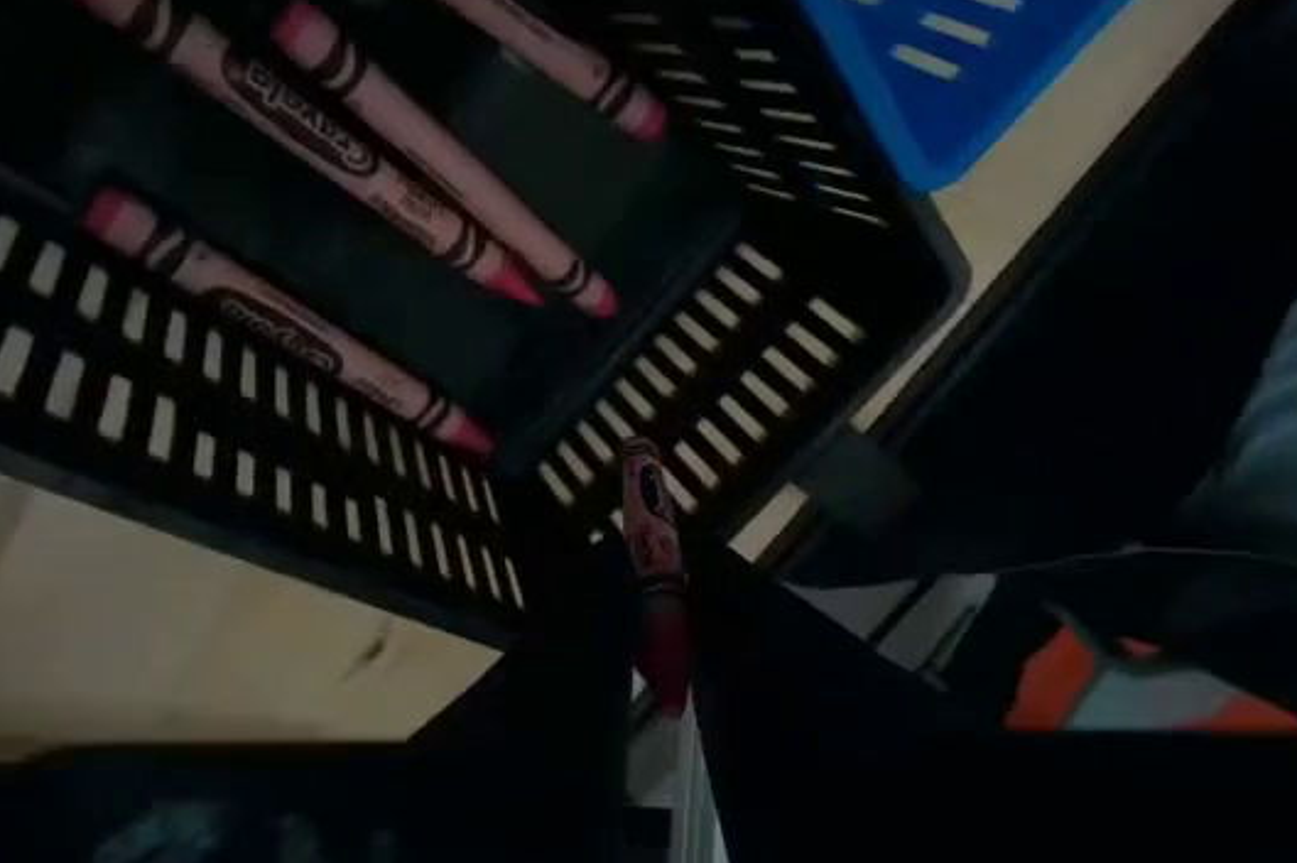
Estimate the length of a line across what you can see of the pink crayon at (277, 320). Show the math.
Physical size ≈ 9.1 cm
Edges: (91, 202), (486, 452)
Size in the image = √((486 − 91)² + (452 − 202)²) = 467 px
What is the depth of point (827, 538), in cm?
27.1
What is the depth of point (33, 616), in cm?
16.9
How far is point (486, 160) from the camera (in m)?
0.15
